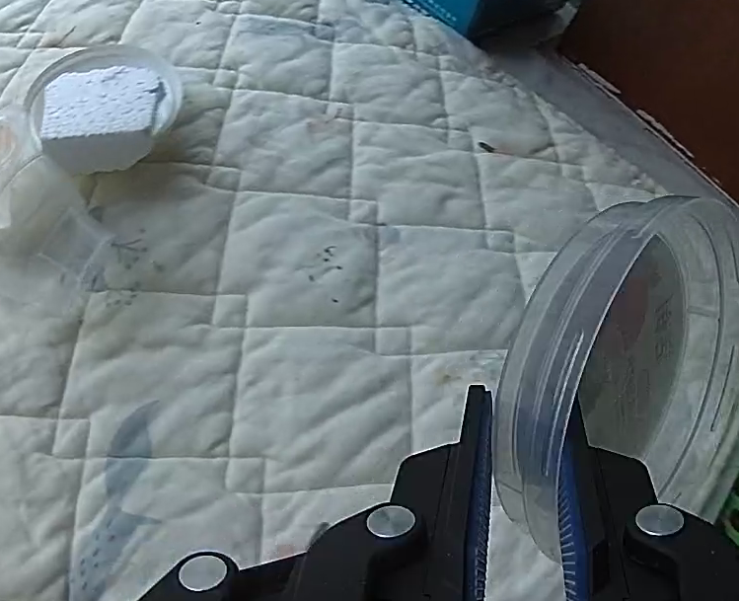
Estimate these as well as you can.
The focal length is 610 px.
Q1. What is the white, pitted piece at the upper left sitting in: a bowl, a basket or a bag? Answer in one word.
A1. Bowl

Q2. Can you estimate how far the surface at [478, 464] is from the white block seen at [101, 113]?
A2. 0.253 meters

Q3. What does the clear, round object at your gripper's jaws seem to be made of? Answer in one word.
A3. Plastic

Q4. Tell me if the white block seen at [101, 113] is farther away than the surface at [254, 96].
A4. nope

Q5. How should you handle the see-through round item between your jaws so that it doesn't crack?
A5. Grip it gently by the rim

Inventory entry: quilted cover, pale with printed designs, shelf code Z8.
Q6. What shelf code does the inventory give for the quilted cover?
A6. Shelf code Z8

